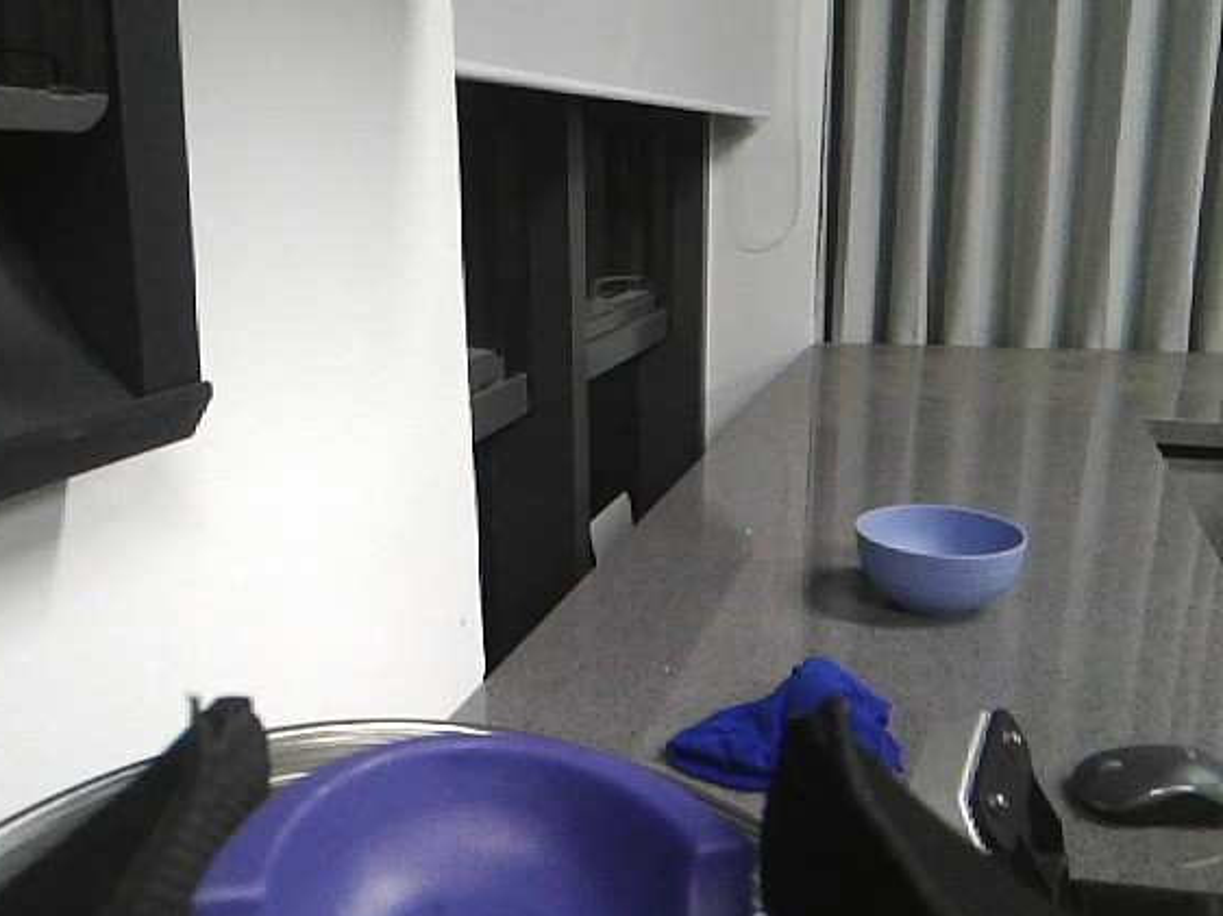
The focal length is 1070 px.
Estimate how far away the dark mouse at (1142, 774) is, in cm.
67.9
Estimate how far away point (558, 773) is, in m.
0.118
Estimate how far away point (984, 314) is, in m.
2.551
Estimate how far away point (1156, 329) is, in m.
2.400
